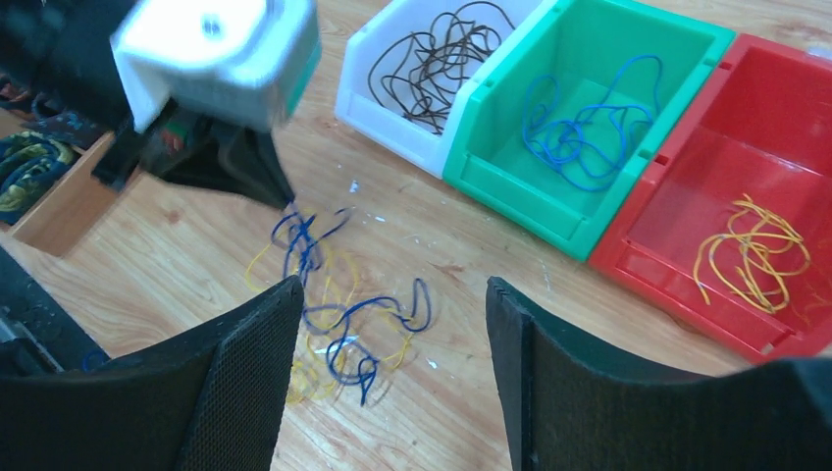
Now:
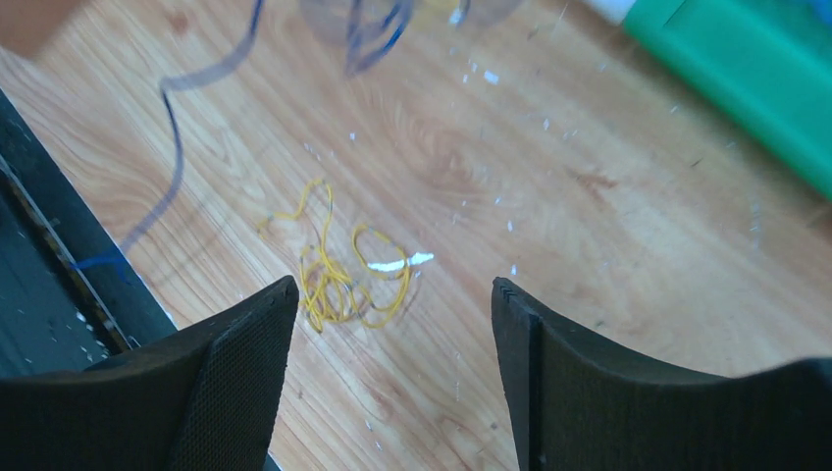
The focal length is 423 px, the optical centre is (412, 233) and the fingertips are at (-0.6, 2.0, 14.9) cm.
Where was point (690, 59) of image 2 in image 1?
[477, 193]
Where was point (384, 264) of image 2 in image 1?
[326, 348]
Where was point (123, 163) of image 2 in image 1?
[134, 316]
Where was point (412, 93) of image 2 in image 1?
[333, 237]
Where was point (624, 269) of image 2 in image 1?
[478, 319]
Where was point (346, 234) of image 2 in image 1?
[303, 336]
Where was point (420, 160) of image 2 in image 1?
[343, 277]
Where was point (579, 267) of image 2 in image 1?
[451, 323]
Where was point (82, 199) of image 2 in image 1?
[102, 348]
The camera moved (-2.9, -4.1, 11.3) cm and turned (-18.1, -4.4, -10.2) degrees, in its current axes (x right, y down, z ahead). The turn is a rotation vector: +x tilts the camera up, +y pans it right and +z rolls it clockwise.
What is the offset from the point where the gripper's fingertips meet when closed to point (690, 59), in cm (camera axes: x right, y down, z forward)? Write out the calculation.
In image 1: (477, 193)
Lens distortion: small
Corrected for the turn = (477, 193) rotated by (18.1, 4.4, 10.2) degrees = (537, 65)
Shift in x = 537 - 690 = -153 px
Pixels from centre = 537 - 412 = 125 px
Depth = (focal length · move right - pixels from centre · move ahead) / shift = (423 · (-2.9) - 125 · 11.3) / (-153) = (-1226.7 - 1412.5) / (-153) = -2639.2 / (-153) = 17.2 cm
Right of the camera ≈ 11.4 cm
Down from the camera ≈ -7.2 cm
Offset = (right, down, depth) - fingertips = (11.4, -7.2, 17.2) - (-0.6, 2.0, 14.9) = (12.0, -9.2, 2.3) cm
Between the fingers? no
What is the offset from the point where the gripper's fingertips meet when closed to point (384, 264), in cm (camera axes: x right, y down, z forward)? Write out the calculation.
In image 1: (326, 348)
Lens distortion: small
Corrected for the turn = (326, 348) rotated by (18.1, 4.4, 10.2) degrees = (355, 198)
Shift in y = 198 - 264 = -66 px
Pixels from centre = 198 - 233 = -35 px
Depth = (focal length · move down - pixels from centre · move ahead) / shift = (423 · (-4.1) - (-35) · 11.3) / (-66) = (-1734.3 - (-395.5)) / (-66) = -1338.8 / (-66) = 20.3 cm
Right of the camera = (x - centre x) · depth / focal length = (384 - 412) · 20.3 / 423 = -1.3 cm
Down from the camera = (y - centre y) · depth / focal length = (264 - 233) · 20.3 / 423 = 1.5 cm
Offset = (right, down, depth) - fingertips = (-1.3, 1.5, 20.3) - (-0.6, 2.0, 14.9) = (-0.7, -0.5, 5.4) cm
Between the fingers? no
